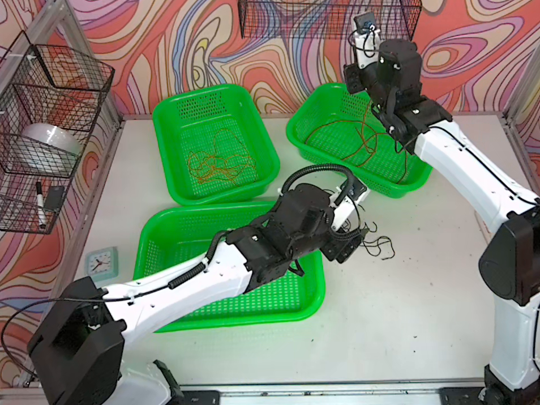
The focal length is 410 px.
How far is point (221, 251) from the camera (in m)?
0.552
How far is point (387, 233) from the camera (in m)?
0.990
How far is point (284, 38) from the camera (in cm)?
109.2
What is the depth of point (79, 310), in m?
0.467
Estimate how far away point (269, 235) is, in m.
0.619
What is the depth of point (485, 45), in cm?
112.0
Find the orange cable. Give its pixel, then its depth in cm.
(229, 159), 111.7 cm
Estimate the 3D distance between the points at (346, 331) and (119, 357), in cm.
53.2
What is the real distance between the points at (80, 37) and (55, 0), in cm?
10.9
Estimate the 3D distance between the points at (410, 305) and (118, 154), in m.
0.846
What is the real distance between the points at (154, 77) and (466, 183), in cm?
90.9
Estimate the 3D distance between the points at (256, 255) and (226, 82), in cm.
73.2
